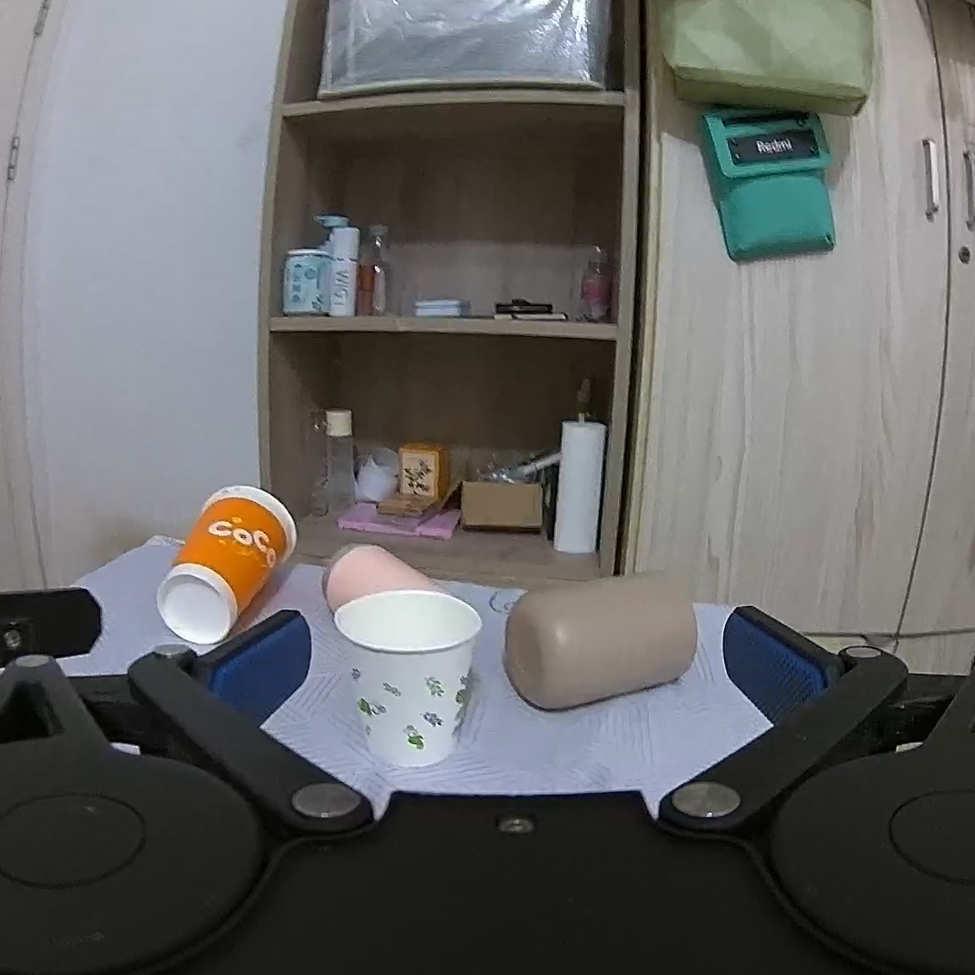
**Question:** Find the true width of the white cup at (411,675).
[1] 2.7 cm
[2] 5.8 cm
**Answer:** 2

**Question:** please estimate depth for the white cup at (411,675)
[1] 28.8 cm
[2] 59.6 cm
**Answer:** 1

